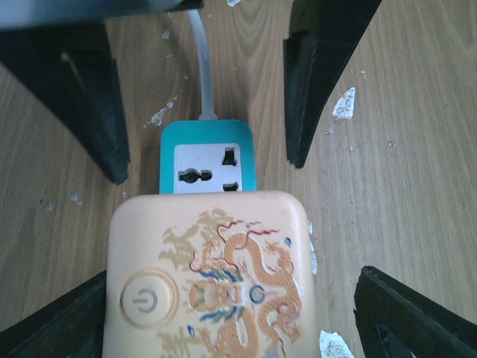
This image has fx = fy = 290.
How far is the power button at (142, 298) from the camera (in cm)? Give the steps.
True span ≈ 1.5 cm
Edge pixels: (120, 304), (177, 291)
Apparent span = sqrt((177 - 120)^2 + (304 - 291)^2) = 58 px
Distance from the camera = focal length * true span / apparent span = 290 * 1.5 / 58 = 7.5 cm
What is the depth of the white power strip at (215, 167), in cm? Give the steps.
True span ≈ 3.4 cm
Edge pixels: (174, 169), (241, 167)
Apparent span = sqrt((241 - 174)^2 + (169 - 167)^2) = 67 px
Distance from the camera = focal length * true span / apparent span = 290 * 3.4 / 67 = 14.7 cm
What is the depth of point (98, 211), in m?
0.170
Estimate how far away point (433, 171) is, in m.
0.188
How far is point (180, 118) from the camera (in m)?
0.190
